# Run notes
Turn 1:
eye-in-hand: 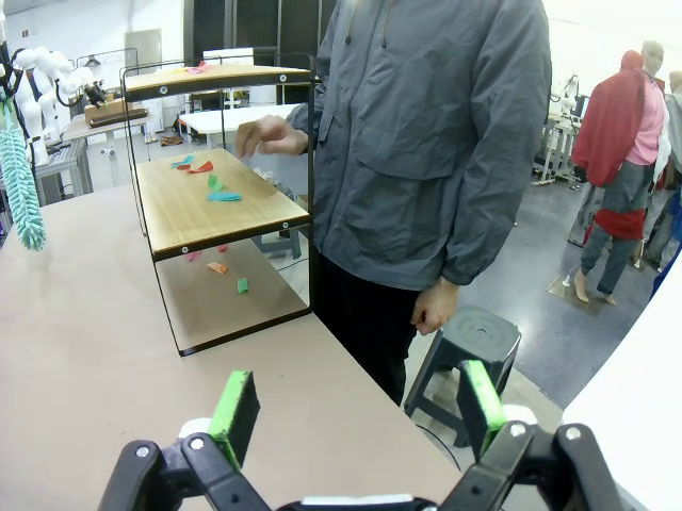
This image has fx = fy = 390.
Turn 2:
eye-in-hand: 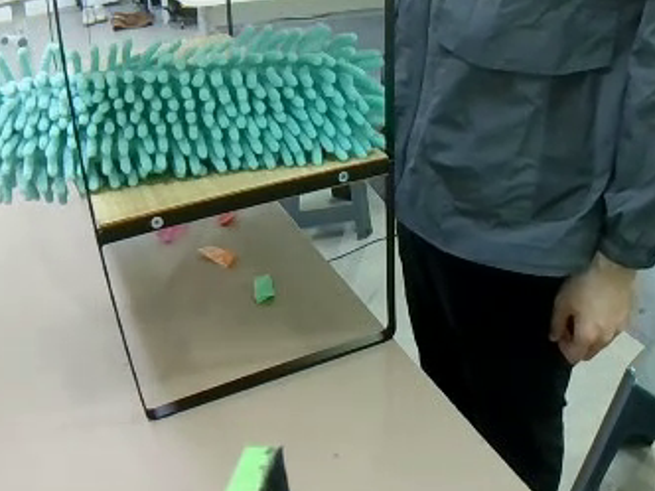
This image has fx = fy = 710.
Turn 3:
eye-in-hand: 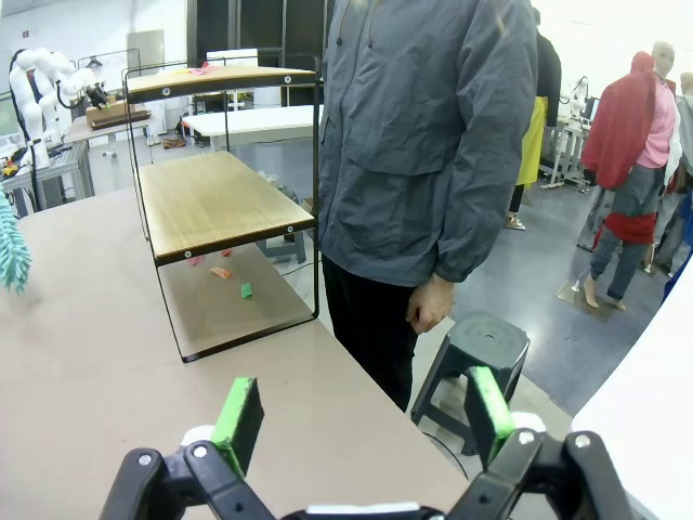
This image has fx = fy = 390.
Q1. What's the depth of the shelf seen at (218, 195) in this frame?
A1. 55.0 centimeters

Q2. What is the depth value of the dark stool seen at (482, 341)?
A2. 120.9 centimeters

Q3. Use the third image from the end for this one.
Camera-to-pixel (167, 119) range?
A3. 540.6 centimeters

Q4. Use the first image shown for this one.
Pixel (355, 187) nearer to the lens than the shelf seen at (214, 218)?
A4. No

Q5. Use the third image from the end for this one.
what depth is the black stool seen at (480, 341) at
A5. 118.6 centimeters

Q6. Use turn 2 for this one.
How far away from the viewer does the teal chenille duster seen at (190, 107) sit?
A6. 46.7 centimeters

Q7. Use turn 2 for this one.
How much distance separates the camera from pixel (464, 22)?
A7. 60.9 centimeters

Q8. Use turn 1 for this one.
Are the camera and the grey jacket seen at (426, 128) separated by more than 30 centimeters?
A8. Yes

